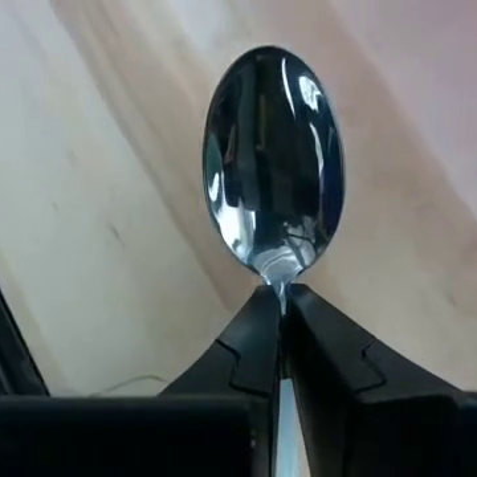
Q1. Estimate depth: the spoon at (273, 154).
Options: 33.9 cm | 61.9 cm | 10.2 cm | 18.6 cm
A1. 10.2 cm

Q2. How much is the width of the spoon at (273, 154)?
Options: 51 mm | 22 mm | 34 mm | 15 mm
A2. 34 mm

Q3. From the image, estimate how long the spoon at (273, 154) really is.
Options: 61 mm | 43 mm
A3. 61 mm

